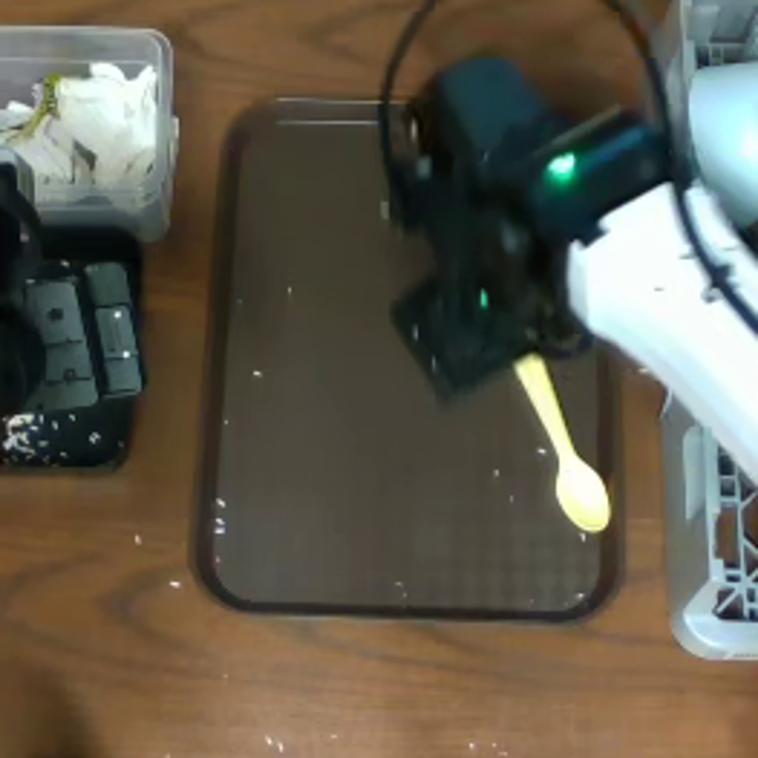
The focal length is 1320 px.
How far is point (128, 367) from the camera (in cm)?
66.7
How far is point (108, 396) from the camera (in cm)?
67.2
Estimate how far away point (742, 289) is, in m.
0.52
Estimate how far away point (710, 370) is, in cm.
51.5
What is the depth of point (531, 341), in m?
0.74
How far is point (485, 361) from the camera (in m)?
0.74
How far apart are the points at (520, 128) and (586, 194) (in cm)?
8.9
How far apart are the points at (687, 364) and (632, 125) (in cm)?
12.1
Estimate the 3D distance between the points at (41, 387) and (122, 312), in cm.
5.4
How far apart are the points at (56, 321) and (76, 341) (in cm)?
1.4
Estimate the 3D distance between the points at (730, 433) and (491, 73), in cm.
22.7
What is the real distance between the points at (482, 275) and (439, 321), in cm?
4.9
